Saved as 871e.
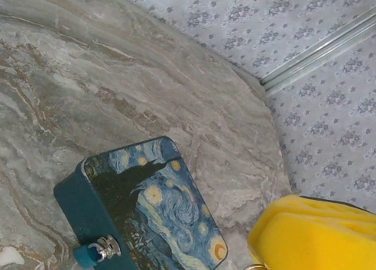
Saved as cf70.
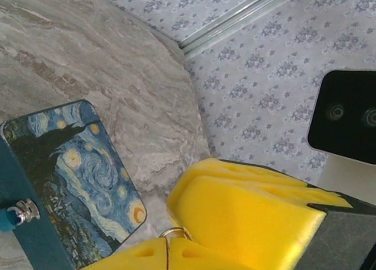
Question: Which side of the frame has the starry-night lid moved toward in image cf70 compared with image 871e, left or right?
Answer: left

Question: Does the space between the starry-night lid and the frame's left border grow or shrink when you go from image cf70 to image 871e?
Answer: grow

